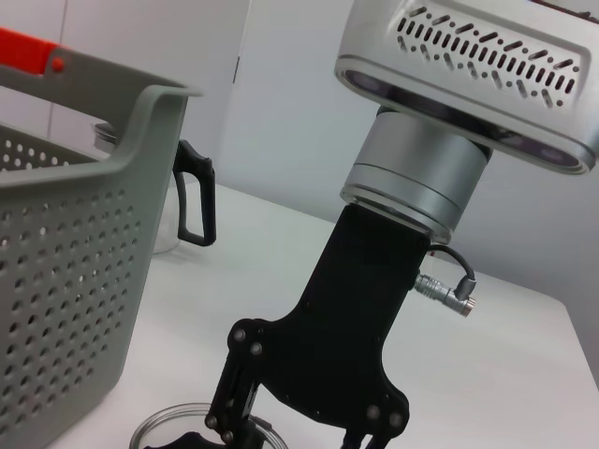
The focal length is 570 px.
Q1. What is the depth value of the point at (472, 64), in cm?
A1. 20.8

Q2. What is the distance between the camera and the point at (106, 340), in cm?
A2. 31.7

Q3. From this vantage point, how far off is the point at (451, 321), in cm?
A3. 63.0

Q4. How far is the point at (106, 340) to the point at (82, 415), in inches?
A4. 1.8

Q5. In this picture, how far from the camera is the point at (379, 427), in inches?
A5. 9.9

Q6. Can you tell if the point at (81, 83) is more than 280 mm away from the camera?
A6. Yes.

